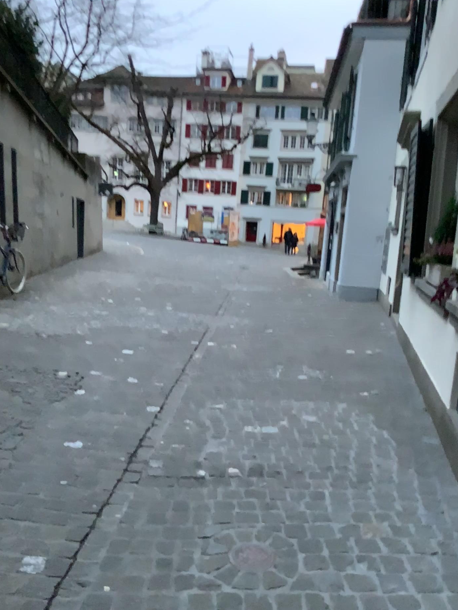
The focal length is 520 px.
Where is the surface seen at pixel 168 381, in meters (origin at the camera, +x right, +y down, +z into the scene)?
(-0.49, 0.62, 4.25)

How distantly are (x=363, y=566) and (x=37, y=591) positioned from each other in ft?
3.87

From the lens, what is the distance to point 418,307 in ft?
15.5

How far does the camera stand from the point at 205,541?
2.13m

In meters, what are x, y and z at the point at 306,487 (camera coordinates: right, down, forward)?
(0.38, 0.90, 2.59)

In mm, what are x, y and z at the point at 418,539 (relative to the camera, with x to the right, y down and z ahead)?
(774, 960, 2151)

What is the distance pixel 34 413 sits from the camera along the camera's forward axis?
3.40 meters

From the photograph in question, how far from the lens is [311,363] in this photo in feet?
15.6

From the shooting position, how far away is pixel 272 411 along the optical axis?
3671mm

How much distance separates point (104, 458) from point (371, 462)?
1457 millimetres

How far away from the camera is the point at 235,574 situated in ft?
6.35

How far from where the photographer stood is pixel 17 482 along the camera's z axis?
2522 mm

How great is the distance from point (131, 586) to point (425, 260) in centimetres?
357

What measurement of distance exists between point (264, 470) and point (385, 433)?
0.94 meters

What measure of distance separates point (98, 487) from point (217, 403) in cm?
138

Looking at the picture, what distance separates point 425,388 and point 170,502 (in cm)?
241

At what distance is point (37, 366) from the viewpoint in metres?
4.42

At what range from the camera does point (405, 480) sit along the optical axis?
266 cm
